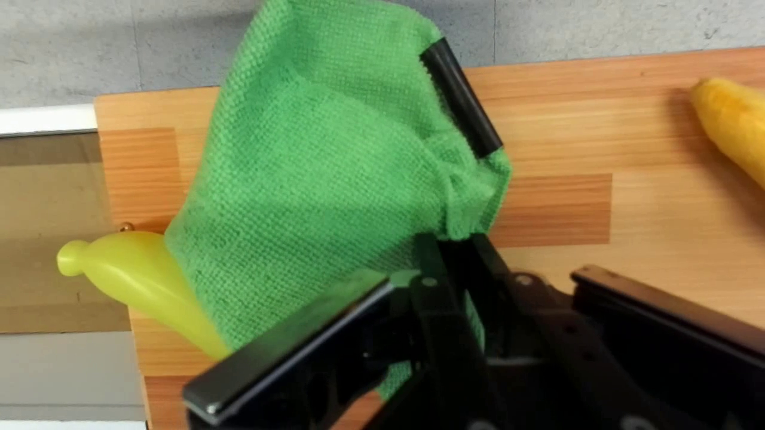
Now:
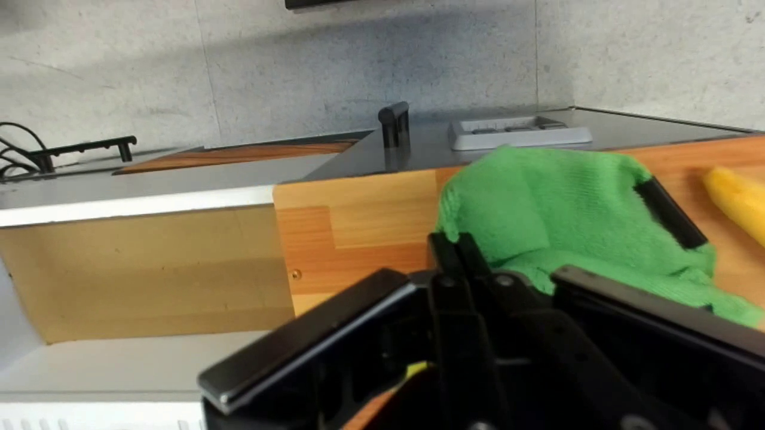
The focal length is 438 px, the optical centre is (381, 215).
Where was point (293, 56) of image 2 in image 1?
[235, 41]
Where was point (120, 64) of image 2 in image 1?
[38, 35]
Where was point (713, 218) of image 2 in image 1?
[701, 164]
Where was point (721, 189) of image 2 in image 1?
[718, 108]
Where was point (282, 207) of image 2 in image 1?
[109, 128]
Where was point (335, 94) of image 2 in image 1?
hidden
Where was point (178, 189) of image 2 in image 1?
out of view
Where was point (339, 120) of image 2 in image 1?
hidden
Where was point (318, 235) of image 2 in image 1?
[158, 171]
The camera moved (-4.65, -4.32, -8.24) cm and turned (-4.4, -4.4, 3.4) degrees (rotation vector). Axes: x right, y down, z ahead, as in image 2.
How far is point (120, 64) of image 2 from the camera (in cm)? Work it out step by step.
Match in image 1: (38, 35)
Lens distortion: small
Without the rotation = (38, 35) rotated by (4.4, 4.4, -3.4) degrees = (69, 25)
Disparity in x = 69 − 120 = -51 px
Pixels from centre = 69 − 381 = -312 px
Depth = (focal length × move right − pixels from centre × move ahead) ÷ disparity = (438 × (-4.65) − (-312) × (-8.24)) ÷ (-51) = (-2036.7 − 2570.88) ÷ (-51) = -4607.58 ÷ (-51) = 90.3 cm
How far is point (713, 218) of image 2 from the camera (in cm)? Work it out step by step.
Match in image 1: (701, 164)
Lens distortion: small
Without the rotation = (701, 164) rotated by (4.4, 4.4, -3.4) degrees = (756, 104)
Disparity in y = 104 − 218 = -114 px
Pixels from centre = 104 − 215 = -111 px
Depth = (focal length × move down − pixels from centre × move ahead) ÷ disparity = (438 × (-4.32) − (-111) × (-8.24)) ÷ (-114) = (-1892.16 − 914.64) ÷ (-114) = -2806.8 ÷ (-114) = 24.6 cm
